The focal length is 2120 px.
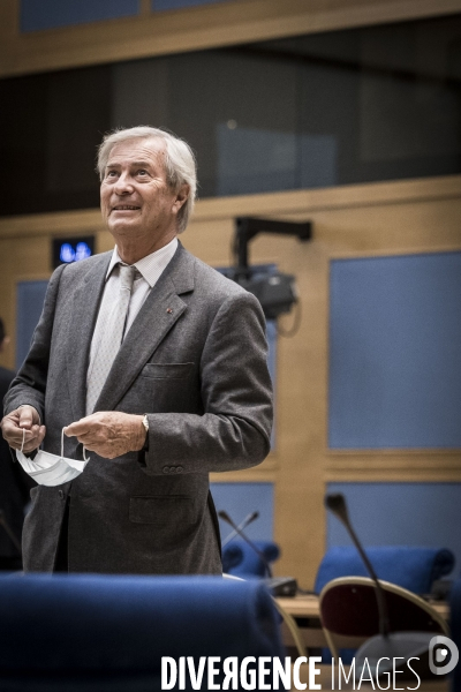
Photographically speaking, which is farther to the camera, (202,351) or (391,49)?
(391,49)

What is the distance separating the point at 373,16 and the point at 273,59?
936 mm

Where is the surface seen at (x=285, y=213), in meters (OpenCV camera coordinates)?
(0.36, -0.86, 13.90)

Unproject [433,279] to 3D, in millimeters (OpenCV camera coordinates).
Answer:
(1236, -403, 12891)

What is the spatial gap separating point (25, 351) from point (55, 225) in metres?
0.94

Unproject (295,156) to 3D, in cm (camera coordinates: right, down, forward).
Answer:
(43, -125, 1397)

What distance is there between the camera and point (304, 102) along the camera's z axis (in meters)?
13.9

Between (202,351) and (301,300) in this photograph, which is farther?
(301,300)

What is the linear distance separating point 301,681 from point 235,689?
37.7 inches

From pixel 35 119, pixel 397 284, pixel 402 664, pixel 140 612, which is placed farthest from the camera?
pixel 35 119

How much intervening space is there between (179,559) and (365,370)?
9165mm

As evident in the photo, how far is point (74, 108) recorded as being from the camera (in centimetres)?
1533

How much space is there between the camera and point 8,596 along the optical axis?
7.32 feet

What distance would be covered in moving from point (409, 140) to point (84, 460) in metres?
9.31

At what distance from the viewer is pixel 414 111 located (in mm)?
13219

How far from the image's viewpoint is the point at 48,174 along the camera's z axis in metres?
15.4

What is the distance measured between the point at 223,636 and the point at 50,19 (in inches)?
553

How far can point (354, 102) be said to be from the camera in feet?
44.6

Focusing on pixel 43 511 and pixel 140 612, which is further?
pixel 43 511

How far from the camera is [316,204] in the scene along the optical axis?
1370 centimetres

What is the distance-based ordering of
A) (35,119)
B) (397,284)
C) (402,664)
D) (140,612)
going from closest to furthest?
1. (140,612)
2. (402,664)
3. (397,284)
4. (35,119)

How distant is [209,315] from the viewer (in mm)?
4332

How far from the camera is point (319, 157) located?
13.8 m
